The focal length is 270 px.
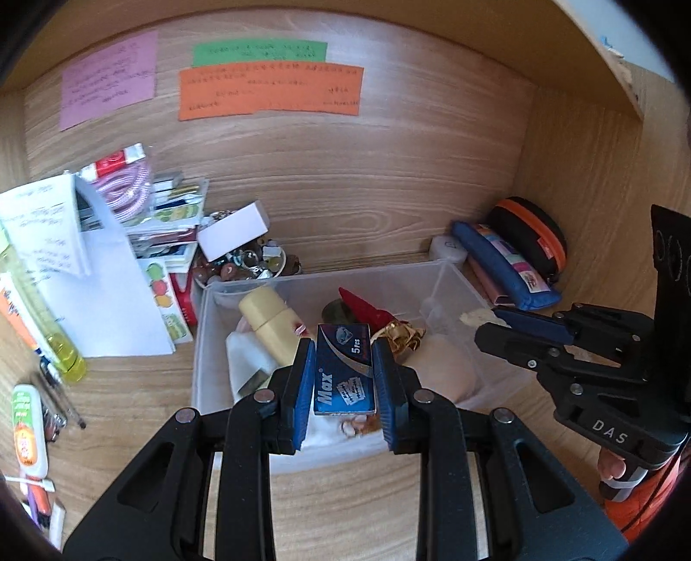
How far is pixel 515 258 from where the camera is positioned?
332mm

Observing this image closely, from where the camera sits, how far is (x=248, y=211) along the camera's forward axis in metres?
0.24

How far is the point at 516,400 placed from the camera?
22.7 centimetres

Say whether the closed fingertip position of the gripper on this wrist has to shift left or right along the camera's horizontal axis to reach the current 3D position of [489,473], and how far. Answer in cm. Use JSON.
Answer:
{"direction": "right", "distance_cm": 4.0}

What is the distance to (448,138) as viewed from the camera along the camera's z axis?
32.2cm

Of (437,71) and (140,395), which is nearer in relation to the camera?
(140,395)

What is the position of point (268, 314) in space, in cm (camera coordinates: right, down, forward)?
(-5.3, 2.4, 17.5)

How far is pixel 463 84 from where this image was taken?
26.9 cm

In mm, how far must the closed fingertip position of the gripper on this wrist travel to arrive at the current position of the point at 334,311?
122

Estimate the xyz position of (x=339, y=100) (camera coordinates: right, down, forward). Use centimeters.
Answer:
(-0.8, -20.6, 25.4)

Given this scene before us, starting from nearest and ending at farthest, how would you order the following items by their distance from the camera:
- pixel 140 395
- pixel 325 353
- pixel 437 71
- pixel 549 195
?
1. pixel 325 353
2. pixel 140 395
3. pixel 437 71
4. pixel 549 195

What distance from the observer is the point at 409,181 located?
0.35 meters

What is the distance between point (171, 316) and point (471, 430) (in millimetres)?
263

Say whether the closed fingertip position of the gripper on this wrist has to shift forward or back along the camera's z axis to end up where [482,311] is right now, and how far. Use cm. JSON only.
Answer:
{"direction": "forward", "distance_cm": 2.1}

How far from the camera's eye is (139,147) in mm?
180

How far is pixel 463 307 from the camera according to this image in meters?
0.26

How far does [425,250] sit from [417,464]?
343 mm

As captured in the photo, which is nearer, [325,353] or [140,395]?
[325,353]

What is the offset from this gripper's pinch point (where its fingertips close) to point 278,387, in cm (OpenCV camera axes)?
(-2.3, 0.3, -4.5)

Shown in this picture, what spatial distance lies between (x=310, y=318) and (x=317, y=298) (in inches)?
1.04

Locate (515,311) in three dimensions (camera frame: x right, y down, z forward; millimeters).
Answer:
(103, 19, 136)

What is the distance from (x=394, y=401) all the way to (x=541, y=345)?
9.2 cm

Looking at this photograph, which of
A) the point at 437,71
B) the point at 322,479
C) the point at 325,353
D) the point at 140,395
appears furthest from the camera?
the point at 437,71

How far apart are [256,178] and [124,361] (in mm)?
267

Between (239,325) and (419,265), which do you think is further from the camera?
(419,265)

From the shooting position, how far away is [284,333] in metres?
0.17

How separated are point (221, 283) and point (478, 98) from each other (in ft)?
1.36
